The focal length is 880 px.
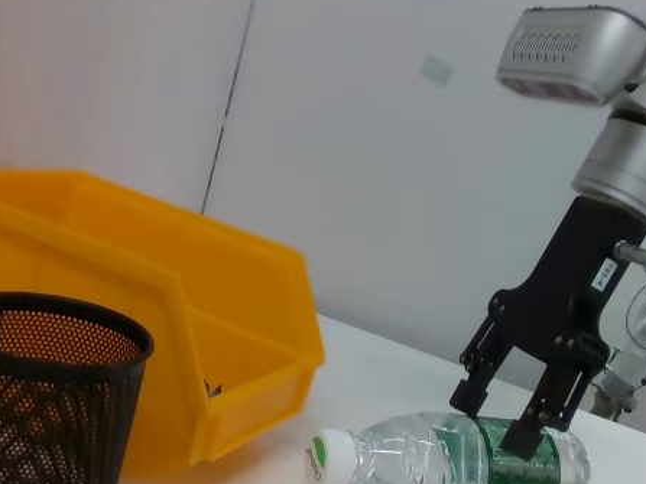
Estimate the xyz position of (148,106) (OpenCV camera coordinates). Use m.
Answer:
(-0.151, -0.118, 0.776)

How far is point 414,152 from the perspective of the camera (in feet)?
2.83

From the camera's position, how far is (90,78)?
0.69 meters

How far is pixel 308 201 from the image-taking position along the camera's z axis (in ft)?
2.96

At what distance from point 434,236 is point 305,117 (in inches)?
6.96

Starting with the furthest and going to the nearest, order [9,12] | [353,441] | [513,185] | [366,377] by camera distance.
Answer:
[513,185] > [366,377] > [9,12] > [353,441]

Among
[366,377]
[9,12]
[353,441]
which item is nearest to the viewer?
[353,441]

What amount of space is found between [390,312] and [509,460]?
0.39 meters

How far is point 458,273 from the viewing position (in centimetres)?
86.3

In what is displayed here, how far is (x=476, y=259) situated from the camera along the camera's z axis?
85.7 cm

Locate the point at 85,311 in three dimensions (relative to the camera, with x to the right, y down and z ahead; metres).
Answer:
(-0.108, 0.032, 0.408)

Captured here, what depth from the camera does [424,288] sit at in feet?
2.87

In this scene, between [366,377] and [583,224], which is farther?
[366,377]

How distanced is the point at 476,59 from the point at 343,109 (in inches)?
5.45

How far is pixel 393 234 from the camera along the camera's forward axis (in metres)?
0.88

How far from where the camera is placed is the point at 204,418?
434 mm

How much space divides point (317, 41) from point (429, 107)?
0.13 m

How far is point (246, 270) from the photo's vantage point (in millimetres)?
562

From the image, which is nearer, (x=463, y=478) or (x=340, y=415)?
(x=463, y=478)

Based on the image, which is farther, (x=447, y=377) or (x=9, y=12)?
(x=447, y=377)

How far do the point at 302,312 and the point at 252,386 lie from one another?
8.2 cm

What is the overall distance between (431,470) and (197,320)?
18.2cm

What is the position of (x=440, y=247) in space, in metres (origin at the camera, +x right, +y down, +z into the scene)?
(0.116, 0.006, 0.866)
